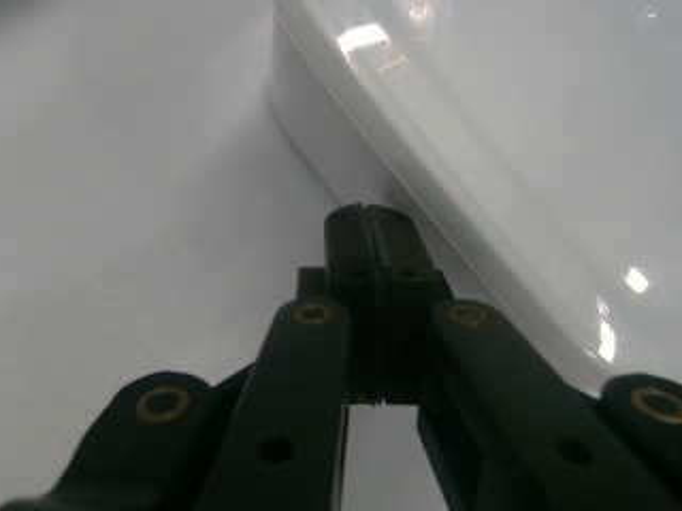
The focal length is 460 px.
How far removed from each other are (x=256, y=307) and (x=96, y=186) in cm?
5.5

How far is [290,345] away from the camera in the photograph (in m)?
0.069

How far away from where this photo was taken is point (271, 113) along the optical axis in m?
0.138

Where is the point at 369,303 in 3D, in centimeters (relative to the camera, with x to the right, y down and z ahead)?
(0.5, 0.9, 8.3)

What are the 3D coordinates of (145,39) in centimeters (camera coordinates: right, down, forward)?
(-5.7, -6.3, 13.2)

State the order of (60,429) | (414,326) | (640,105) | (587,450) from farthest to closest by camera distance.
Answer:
(640,105) → (60,429) → (414,326) → (587,450)

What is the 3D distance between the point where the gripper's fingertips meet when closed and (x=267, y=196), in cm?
3.8

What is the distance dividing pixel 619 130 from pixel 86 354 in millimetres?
182

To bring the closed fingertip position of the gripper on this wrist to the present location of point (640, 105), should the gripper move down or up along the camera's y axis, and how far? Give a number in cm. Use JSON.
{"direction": "up", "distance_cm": 4.9}

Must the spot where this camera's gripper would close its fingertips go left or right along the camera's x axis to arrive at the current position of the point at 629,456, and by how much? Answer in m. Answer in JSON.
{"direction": "right", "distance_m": 0.028}

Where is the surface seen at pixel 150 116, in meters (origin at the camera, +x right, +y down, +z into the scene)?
(-0.054, -0.040, 0.130)

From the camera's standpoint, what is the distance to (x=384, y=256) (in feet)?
0.293

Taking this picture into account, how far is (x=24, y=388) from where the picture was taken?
0.116m

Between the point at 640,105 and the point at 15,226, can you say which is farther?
the point at 640,105

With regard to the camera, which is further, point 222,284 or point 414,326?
point 222,284

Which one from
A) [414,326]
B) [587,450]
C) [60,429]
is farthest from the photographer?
[60,429]

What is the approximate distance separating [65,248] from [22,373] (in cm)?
3.4

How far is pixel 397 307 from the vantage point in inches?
3.25

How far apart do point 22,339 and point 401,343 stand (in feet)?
0.326

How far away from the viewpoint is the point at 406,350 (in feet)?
0.277

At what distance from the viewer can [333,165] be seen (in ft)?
0.437

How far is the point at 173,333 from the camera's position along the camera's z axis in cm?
12.5

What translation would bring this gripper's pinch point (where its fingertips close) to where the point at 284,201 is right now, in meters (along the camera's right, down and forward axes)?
(-0.019, -0.011, 0.028)

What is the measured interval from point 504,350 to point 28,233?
121 millimetres

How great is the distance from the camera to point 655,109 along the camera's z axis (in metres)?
0.166

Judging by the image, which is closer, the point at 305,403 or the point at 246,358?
the point at 305,403
